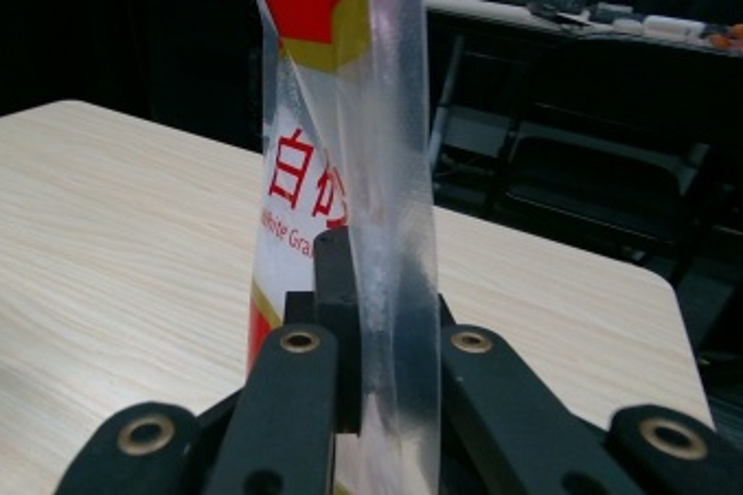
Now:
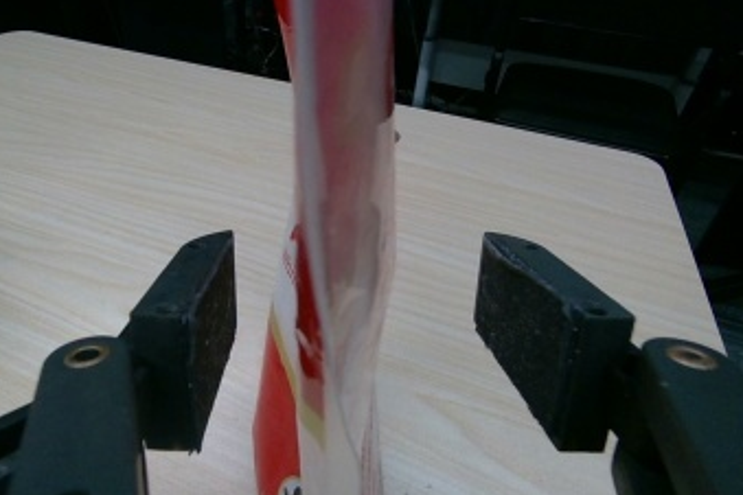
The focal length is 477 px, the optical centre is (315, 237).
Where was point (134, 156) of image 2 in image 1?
[183, 251]
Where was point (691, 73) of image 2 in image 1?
[694, 156]
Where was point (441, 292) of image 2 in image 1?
hidden
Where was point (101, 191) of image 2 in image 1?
[155, 290]
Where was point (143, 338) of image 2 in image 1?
on the gripper
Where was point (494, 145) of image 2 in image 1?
[515, 255]
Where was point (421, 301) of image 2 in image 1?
hidden
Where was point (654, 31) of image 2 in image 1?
[661, 126]
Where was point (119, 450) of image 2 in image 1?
on the gripper
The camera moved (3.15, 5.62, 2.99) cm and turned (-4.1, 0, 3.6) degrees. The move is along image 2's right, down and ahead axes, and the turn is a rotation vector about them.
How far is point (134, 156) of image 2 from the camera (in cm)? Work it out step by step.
In image 1: (183, 251)
Lens distortion: small
Corrected for the turn = (183, 251) rotated by (4.1, 0, -3.6) degrees = (183, 225)
Parallax in y = 225 - 156 = 69 px
Pixels from centre = 225 - 237 = -12 px
Depth = (focal length · move down - pixels from centre · move ahead) / parallax = (477 · 5.62 - (-12) · 2.99) / 69 = (2680.74 - (-35.88)) / 69 = 2716.62 / 69 = 39.4 cm
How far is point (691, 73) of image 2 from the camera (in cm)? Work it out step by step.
In image 1: (694, 156)
Lens distortion: small
Corrected for the turn = (694, 156) rotated by (4.1, 0, -3.6) degrees = (693, 96)
Parallax in y = 96 - 73 = 23 px
Pixels from centre = 96 - 237 = -141 px
Depth = (focal length · move down - pixels from centre · move ahead) / parallax = (477 · 5.62 - (-141) · 2.99) / 23 = (2680.74 - (-421.59)) / 23 = 3102.33 / 23 = 134.9 cm
